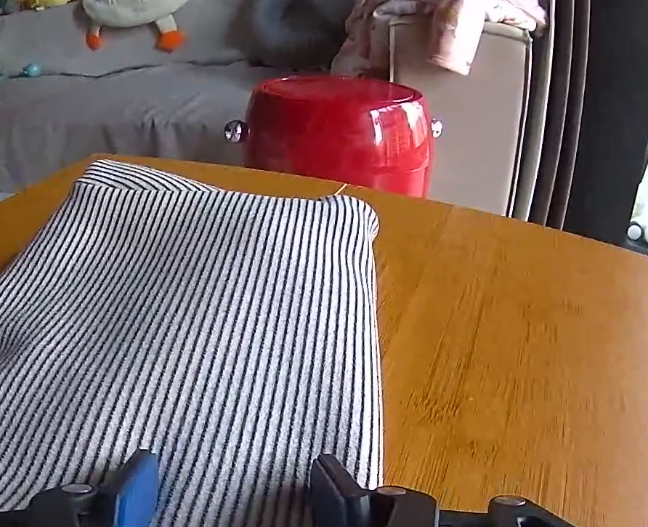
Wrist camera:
pixel (44, 72) depth (centimeters): 174.4
pixel (337, 143) observed depth (centimeters): 63.6
straight-line distance pixel (179, 414) to pixel (12, 343) (centimeters): 9.3
